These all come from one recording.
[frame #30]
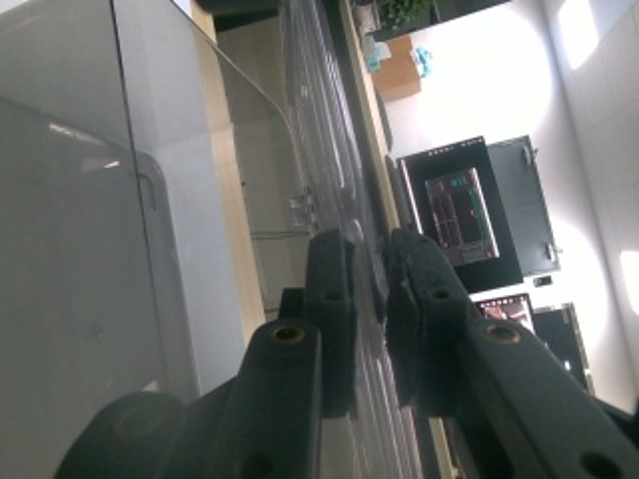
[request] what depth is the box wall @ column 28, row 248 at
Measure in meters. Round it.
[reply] I'd estimate 0.20 meters.
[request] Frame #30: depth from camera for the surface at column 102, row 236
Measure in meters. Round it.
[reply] I'd say 0.24 meters.
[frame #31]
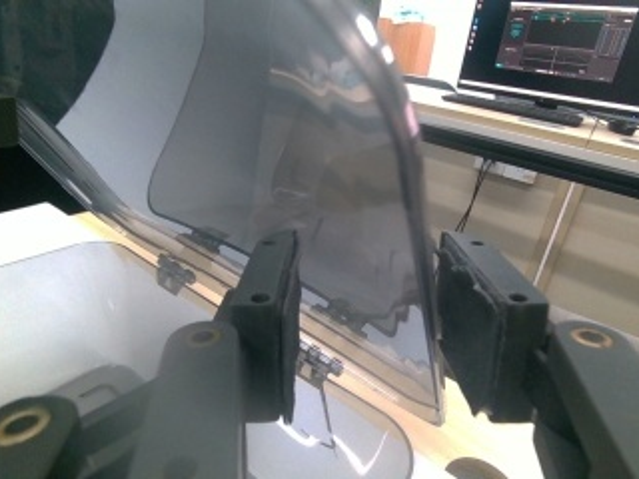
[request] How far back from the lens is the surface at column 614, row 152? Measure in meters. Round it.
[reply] Maybe 1.06 meters.
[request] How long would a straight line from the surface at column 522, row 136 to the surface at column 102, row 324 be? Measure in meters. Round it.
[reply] Around 1.03 meters.
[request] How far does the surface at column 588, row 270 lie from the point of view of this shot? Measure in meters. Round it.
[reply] Around 1.20 meters.
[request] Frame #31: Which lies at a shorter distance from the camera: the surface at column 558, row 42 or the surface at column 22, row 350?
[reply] The surface at column 22, row 350, by the look of it.
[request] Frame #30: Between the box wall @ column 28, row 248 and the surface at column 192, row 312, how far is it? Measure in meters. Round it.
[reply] About 0.13 meters, straight-line.
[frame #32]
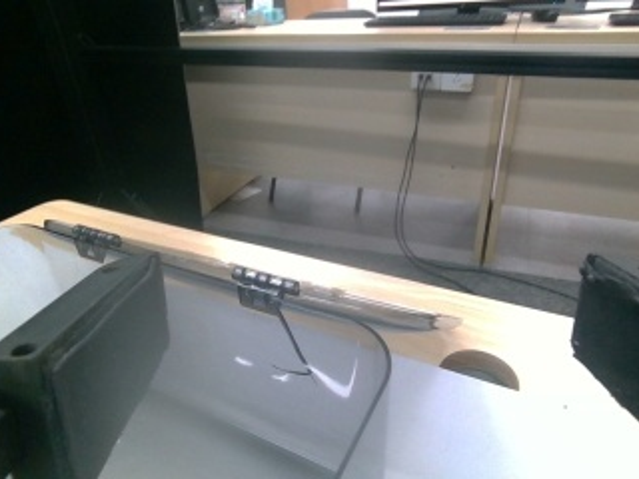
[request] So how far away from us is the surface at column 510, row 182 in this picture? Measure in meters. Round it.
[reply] About 1.29 meters.
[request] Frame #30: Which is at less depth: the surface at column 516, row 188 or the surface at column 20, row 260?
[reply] That's the surface at column 20, row 260.
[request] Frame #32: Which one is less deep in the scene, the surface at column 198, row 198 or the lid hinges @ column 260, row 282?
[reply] The lid hinges @ column 260, row 282, by the look of it.
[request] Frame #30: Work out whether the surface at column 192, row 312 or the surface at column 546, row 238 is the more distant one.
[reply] That's the surface at column 546, row 238.
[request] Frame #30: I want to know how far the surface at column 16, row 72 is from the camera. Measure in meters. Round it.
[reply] About 0.19 meters.
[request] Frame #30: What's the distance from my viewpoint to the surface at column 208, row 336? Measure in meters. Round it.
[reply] Looks like 0.32 meters.
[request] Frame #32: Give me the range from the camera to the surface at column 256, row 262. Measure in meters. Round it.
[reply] 0.41 meters from the camera.
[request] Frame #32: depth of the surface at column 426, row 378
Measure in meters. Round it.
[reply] The depth is 0.25 meters.
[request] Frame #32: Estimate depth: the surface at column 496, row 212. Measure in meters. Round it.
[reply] Approximately 1.35 meters.
